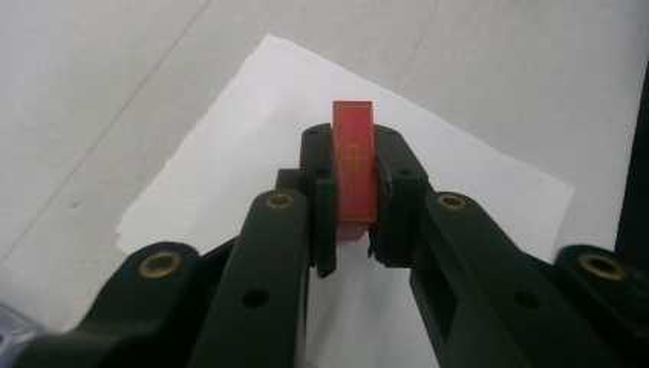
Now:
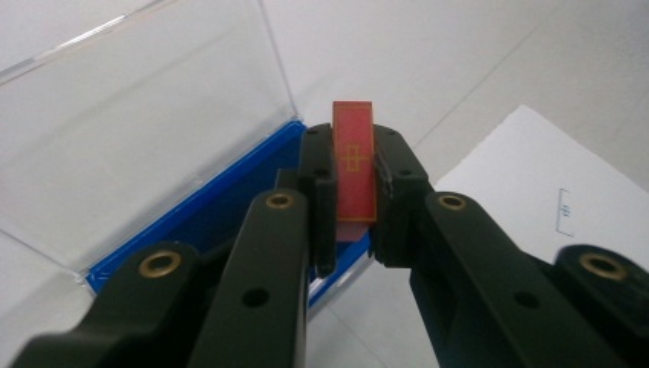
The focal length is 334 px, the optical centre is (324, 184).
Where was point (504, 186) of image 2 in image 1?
[243, 187]
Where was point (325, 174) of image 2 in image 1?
on the gripper
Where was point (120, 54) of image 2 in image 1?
out of view
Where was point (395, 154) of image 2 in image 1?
on the gripper
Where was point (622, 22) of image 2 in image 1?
out of view
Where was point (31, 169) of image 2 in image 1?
out of view
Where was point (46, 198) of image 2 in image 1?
out of view
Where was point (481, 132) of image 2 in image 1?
[201, 102]
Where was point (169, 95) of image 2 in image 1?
out of view
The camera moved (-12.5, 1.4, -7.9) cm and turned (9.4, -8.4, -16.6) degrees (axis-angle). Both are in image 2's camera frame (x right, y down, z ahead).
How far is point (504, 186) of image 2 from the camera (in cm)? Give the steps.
Same point in image 1: (243, 187)
Lens distortion: small
With the camera's turn undone = (243, 187) rotated by (-9.4, 8.4, 16.6) degrees = (287, 225)
Disparity in x = 287 - 504 = -217 px
Pixels from centre = 287 - 324 = -37 px
Depth = (focal length * move right - pixels from centre * move ahead) / disparity = (334 * (-12.5) - (-37) * (-7.9)) / (-217) = (-4175 - 292.3) / (-217) = -4467.3 / (-217) = 20.6 cm
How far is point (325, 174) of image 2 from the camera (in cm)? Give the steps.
Same point in image 1: it moves with the camera, so can't triangulate
Depth by eye ≈ 9.0 cm
